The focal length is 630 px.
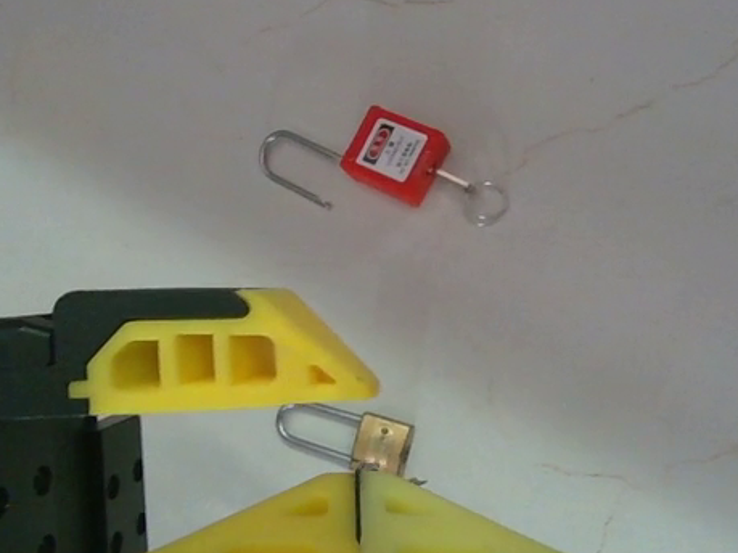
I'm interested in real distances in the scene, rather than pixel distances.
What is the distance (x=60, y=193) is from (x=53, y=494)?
325 mm

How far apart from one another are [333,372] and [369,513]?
62 millimetres

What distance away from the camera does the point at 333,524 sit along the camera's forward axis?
74 mm

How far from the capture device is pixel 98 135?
0.418 meters

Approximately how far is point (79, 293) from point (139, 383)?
0.073 feet

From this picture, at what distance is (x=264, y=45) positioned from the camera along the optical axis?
39.1cm

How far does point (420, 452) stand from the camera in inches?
12.47

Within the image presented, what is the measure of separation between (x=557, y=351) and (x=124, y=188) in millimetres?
282

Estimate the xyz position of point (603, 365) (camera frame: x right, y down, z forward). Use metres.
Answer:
(0.110, 0.042, 0.299)

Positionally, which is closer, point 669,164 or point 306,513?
point 306,513

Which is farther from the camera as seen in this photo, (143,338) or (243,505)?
(243,505)

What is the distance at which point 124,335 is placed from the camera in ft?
0.420

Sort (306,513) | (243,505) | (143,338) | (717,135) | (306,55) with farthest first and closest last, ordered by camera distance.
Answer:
1. (306,55)
2. (243,505)
3. (717,135)
4. (143,338)
5. (306,513)

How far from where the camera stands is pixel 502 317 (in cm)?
31.7

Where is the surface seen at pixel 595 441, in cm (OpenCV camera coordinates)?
(10.5, 7.6, 29.4)

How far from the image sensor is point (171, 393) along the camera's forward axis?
12.9 centimetres

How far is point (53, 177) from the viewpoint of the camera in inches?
16.68

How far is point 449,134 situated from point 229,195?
0.135 m

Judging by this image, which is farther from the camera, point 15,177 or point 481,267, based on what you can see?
point 15,177

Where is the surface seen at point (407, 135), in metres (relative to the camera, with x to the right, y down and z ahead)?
(0.020, -0.073, 0.328)

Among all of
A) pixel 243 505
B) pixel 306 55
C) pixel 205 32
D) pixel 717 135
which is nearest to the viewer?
pixel 717 135

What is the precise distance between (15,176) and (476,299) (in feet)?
1.097

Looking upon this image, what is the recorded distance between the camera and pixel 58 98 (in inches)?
17.16
